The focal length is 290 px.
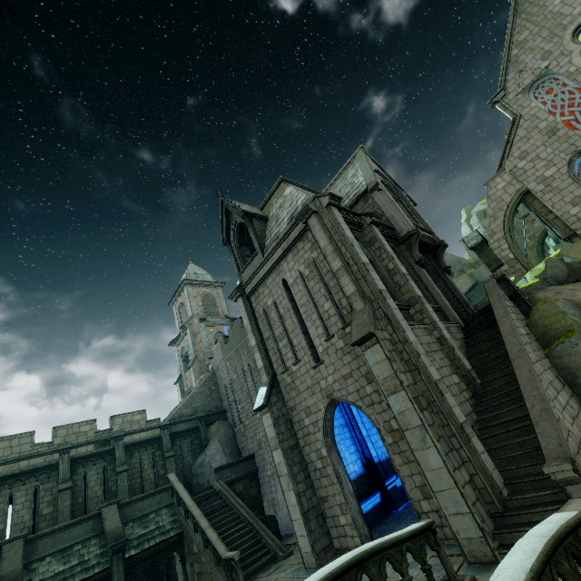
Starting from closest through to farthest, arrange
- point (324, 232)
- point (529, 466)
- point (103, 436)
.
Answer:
1. point (529, 466)
2. point (324, 232)
3. point (103, 436)

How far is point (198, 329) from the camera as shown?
1277 inches

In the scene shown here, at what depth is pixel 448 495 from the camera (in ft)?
24.8

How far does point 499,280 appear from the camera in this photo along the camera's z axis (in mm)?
14109

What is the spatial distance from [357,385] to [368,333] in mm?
2821

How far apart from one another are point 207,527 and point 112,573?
4323mm

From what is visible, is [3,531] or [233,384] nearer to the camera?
[3,531]

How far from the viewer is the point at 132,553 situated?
44.1 ft

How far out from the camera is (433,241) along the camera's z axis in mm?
19250

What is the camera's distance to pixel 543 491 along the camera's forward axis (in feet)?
22.7

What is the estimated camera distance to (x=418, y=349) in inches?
372

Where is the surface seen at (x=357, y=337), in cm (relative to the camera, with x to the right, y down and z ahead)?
(222, 155, 966)

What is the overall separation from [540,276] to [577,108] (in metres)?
12.1

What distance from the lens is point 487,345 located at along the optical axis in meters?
12.4

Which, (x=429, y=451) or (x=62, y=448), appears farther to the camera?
(x=62, y=448)

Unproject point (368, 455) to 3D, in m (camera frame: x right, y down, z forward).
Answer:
(3.92, 8.33, 14.68)

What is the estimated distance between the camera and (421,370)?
9.09 meters

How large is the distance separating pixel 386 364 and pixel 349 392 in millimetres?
2854

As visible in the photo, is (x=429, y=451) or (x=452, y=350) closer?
(x=429, y=451)

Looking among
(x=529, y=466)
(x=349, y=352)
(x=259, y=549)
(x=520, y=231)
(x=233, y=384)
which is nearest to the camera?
(x=529, y=466)

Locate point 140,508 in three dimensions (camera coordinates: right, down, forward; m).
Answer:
(-8.00, 11.62, 15.46)

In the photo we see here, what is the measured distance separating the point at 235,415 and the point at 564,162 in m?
29.0

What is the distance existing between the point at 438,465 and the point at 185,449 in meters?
19.1
